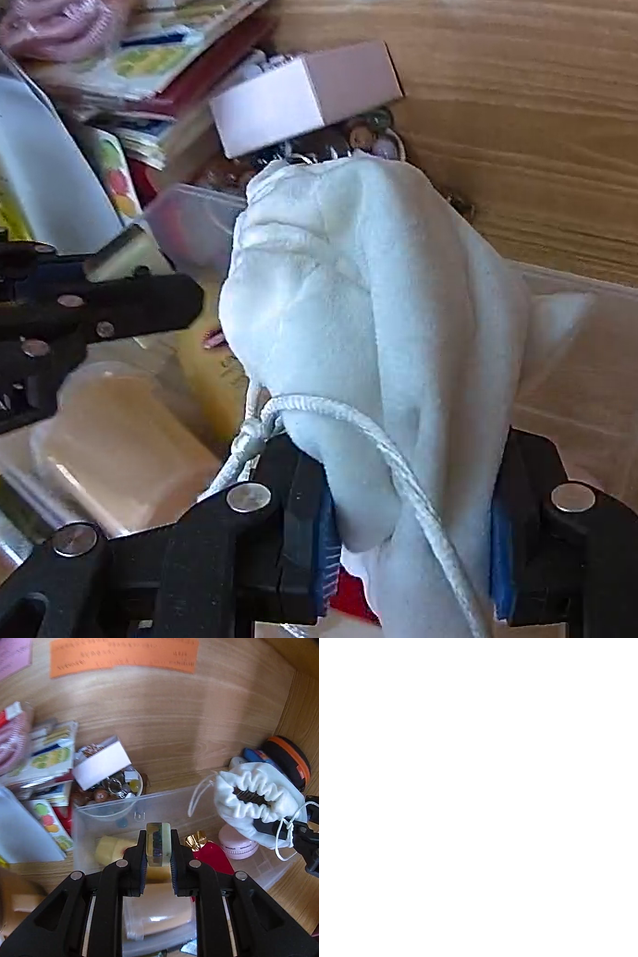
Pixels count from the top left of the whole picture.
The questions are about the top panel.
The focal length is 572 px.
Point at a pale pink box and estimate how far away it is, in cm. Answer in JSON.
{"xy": [310, 98], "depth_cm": 24.7}
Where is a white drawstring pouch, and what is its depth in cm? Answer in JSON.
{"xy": [375, 339], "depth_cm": 9.1}
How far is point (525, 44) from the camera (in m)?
0.26
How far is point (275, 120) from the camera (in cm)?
26.2
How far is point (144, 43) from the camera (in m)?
0.26
